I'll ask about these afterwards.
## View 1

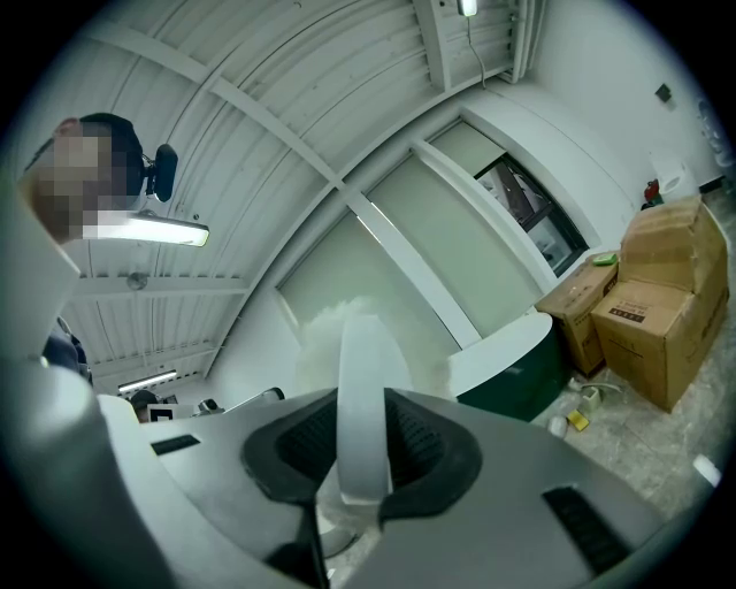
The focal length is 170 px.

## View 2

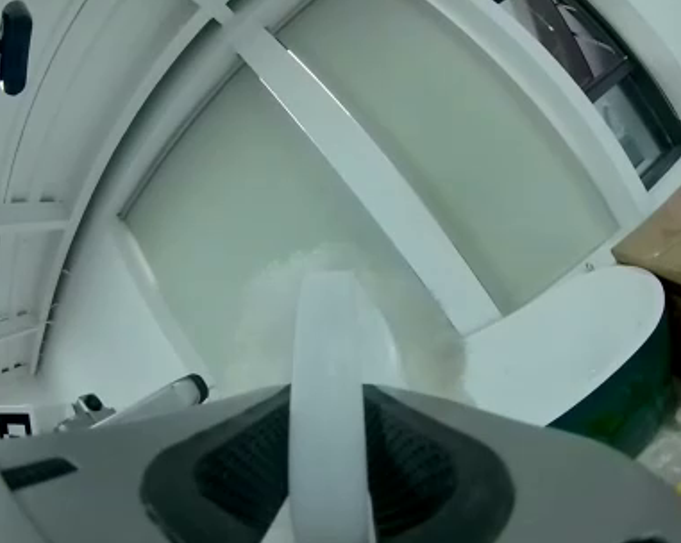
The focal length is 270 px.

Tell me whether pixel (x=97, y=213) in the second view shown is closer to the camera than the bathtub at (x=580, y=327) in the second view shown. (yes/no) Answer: No.
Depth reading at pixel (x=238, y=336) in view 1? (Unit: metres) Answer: 2.61 metres.
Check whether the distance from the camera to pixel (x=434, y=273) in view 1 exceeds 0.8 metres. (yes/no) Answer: Yes.
